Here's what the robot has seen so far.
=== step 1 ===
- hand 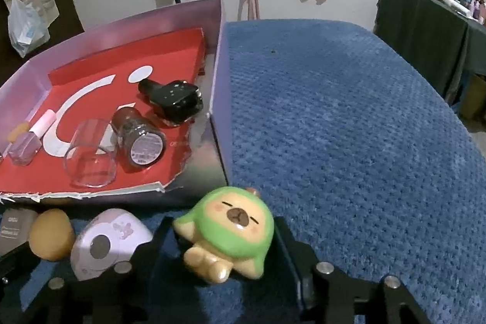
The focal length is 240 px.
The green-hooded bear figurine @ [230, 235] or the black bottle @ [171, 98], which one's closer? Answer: The green-hooded bear figurine.
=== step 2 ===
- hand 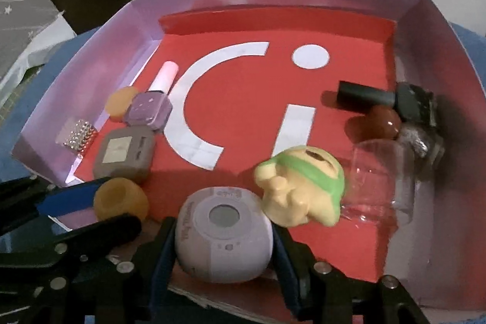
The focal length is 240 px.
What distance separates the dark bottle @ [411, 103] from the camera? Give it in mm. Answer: About 114 millimeters.
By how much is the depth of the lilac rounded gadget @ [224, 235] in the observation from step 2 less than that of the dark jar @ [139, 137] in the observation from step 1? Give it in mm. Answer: 53 millimeters.
